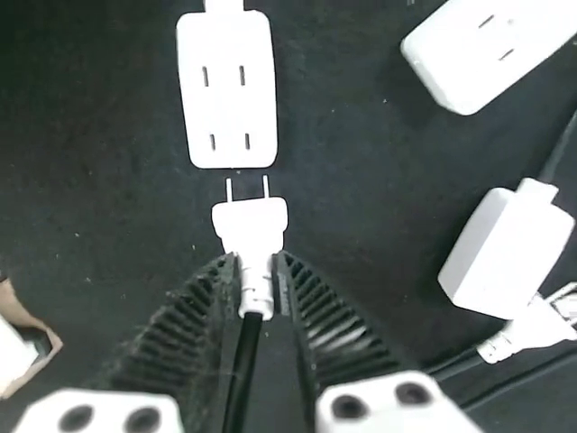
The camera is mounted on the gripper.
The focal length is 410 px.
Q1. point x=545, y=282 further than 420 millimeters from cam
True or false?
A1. False.

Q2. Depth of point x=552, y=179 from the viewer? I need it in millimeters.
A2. 161 millimeters.

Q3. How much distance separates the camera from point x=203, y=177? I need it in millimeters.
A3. 165 millimeters.

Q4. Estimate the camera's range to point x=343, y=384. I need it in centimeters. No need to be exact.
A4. 8 centimeters.

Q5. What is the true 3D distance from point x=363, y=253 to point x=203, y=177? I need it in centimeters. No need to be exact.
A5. 8 centimeters.

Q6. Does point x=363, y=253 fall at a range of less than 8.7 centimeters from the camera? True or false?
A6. False.

